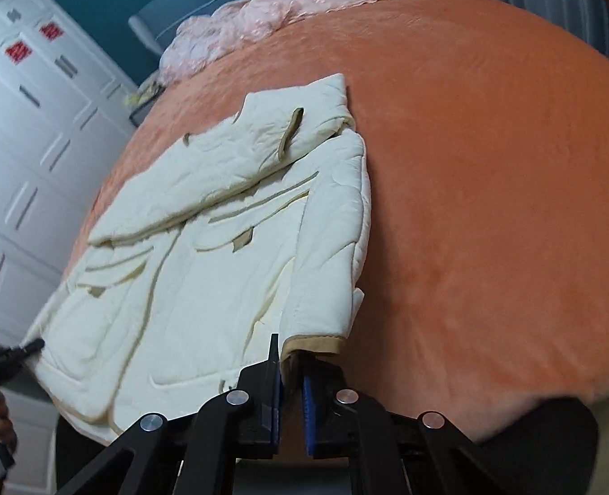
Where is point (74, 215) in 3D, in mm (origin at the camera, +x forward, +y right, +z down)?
(1124, -1237, -210)

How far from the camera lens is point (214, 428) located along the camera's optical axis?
2.25 inches

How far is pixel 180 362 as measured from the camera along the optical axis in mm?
214

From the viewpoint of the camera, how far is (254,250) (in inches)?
9.87

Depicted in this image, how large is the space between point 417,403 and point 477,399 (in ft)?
0.145

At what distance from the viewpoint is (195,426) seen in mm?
57

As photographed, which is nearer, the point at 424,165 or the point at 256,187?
the point at 424,165

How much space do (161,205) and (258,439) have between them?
397 mm

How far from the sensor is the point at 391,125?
330mm

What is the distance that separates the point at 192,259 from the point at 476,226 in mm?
287

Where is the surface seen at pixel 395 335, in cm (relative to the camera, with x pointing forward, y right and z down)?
(19.1, 6.8, 6.4)

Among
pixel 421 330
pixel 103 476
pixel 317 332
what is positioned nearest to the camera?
pixel 103 476

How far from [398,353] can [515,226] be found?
5.93 inches

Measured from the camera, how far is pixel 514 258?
179 millimetres

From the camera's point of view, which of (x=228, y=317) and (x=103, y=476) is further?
(x=228, y=317)

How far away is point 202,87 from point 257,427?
3.613 ft

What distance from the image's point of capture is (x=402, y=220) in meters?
0.248

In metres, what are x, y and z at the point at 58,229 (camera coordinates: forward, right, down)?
(1.012, -1.254, -0.134)

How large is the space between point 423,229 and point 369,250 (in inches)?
2.11

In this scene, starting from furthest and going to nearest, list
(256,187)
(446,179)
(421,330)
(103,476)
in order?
(256,187) → (446,179) → (421,330) → (103,476)

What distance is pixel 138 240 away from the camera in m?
0.383

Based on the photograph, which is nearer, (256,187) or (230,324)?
(230,324)

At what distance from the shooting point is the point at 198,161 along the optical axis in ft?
1.334
